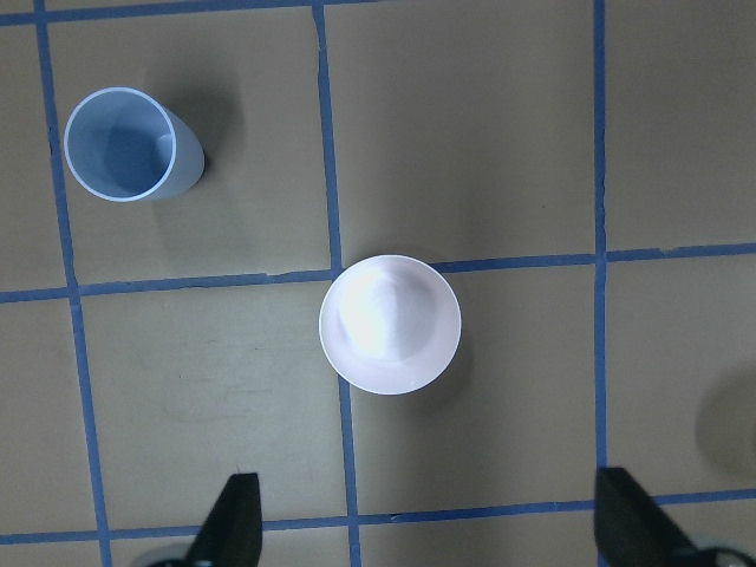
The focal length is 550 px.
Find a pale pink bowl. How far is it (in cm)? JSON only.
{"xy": [390, 324], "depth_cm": 49.8}
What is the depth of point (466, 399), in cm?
51.0
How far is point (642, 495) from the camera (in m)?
0.13
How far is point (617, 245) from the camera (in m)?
0.49
